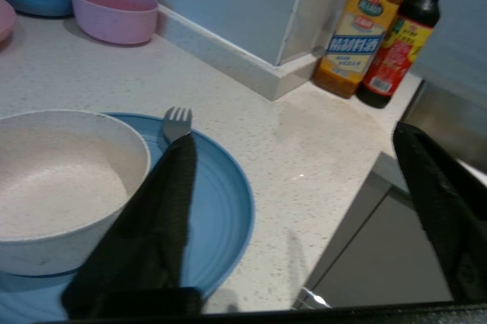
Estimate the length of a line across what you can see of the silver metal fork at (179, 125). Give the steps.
Physical size ≈ 2.8 cm
Opposite edges: (161, 124), (191, 126)
Size in pixels = sqrt((191 - 161)^2 + (126 - 124)^2) = 30 px
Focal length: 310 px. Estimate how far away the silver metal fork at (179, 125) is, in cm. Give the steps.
Depth = focal length * physical size / size in pixels = 310 * 2.8 / 30 = 28.9 cm
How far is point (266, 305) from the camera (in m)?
0.217
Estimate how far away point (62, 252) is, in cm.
17.1
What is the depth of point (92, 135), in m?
0.248
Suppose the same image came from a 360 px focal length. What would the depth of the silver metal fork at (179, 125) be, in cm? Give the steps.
Depth = focal length * physical size / size in pixels = 360 * 2.8 / 30 = 33.6 cm
